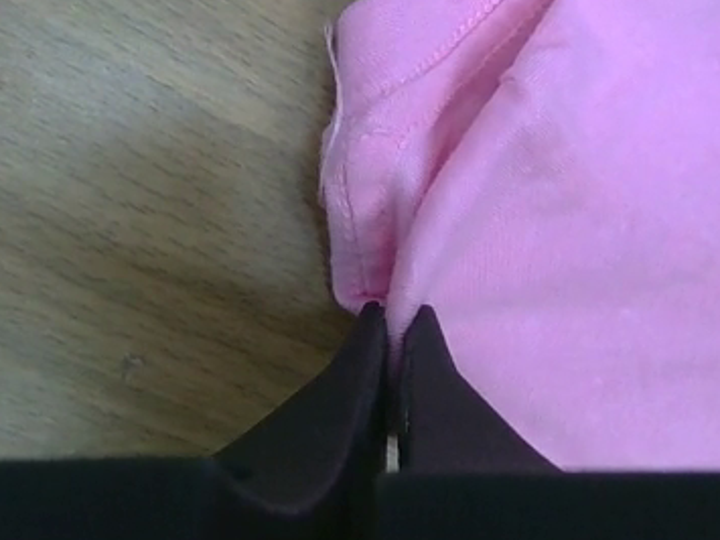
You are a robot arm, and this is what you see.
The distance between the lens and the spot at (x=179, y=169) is 14.7 centimetres.
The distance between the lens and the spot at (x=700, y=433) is 17.3 centimetres.
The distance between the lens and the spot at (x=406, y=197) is 15.1 centimetres.
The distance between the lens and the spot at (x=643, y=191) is 16.3 centimetres.
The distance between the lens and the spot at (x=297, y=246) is 15.4 centimetres.
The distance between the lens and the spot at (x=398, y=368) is 11.6 centimetres.
